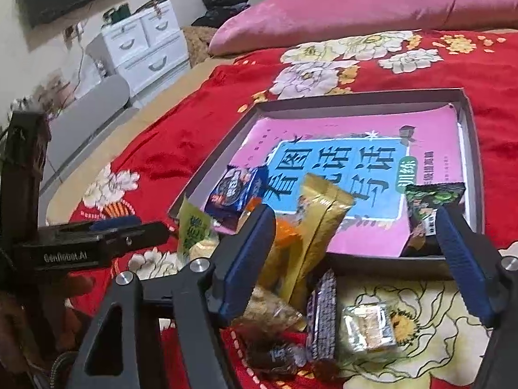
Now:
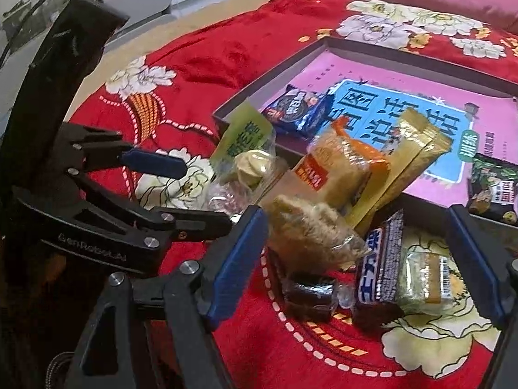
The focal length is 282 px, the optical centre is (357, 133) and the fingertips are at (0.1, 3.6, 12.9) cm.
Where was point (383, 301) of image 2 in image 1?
[320, 360]
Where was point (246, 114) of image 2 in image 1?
[187, 211]
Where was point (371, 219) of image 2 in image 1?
[305, 284]
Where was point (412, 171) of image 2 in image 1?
[322, 236]
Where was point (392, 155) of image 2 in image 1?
[301, 226]
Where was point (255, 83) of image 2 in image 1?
[197, 174]
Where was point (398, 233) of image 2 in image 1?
[330, 292]
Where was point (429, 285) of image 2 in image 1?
[369, 336]
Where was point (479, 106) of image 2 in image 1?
[414, 126]
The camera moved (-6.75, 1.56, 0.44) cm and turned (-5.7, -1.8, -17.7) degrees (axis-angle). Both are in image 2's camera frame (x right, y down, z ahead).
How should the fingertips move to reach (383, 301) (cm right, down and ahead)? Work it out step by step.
Match in image 1: (320, 360)
Lens distortion: too large to triangulate
Depth by eye ≈ 13.1 cm
Right of the camera ≈ 1.4 cm
Down from the camera ≈ 9.0 cm
Offset = (right, down, depth) - fingertips = (1.4, 9.0, 13.1) - (0.1, 3.6, 12.9) = (1.3, 5.4, 0.2) cm
Between the fingers? no
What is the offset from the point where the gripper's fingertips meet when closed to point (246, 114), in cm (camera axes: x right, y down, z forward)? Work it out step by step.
Match in image 1: (187, 211)
Lens distortion: too large to triangulate
Depth by eye ≈ 22.3 cm
Right of the camera ≈ -9.3 cm
Down from the camera ≈ -1.6 cm
Offset = (right, down, depth) - fingertips = (-9.3, -1.6, 22.3) - (0.1, 3.6, 12.9) = (-9.4, -5.2, 9.4) cm
Between the fingers? no
